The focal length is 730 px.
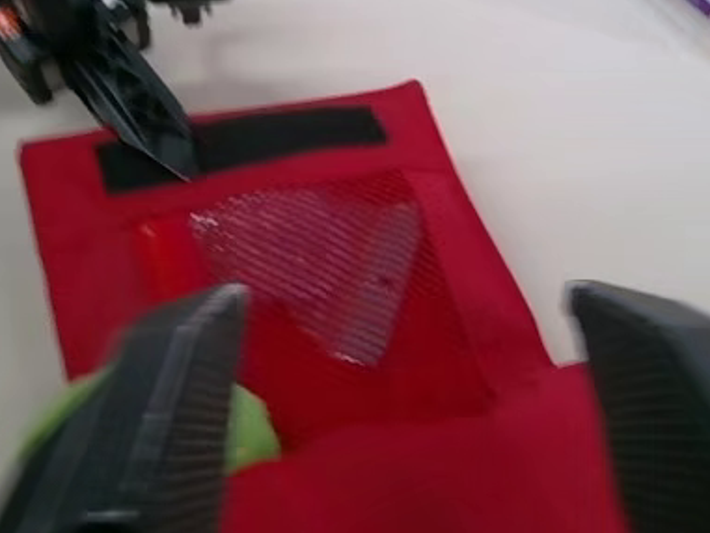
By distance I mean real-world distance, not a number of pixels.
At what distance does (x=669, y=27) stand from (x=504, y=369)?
35.7cm

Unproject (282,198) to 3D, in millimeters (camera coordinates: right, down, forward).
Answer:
(-30, -28, 301)

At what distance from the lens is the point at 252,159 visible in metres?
0.312

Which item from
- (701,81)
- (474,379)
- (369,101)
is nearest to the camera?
(474,379)

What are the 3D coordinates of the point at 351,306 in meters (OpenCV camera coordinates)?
(-0.001, 0.016, 0.278)

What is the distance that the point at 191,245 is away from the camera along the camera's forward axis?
281 millimetres

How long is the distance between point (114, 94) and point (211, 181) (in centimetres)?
5.3

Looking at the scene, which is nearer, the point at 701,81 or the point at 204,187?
the point at 204,187

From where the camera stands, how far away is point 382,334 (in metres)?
0.273

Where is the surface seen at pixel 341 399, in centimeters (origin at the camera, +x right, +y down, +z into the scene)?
(-0.5, 4.7, 25.5)

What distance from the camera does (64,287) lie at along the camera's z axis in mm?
267

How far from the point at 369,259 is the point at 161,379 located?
0.224 meters

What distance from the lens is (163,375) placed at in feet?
0.230

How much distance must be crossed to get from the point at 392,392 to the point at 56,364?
0.398 feet

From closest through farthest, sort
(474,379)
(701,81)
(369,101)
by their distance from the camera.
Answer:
(474,379) < (369,101) < (701,81)

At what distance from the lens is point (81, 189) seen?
291mm

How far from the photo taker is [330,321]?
273 millimetres

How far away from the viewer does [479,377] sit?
10.48 inches

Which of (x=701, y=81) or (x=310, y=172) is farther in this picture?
(x=701, y=81)

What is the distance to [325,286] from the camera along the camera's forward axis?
28.1 cm

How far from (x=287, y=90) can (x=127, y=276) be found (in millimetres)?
157
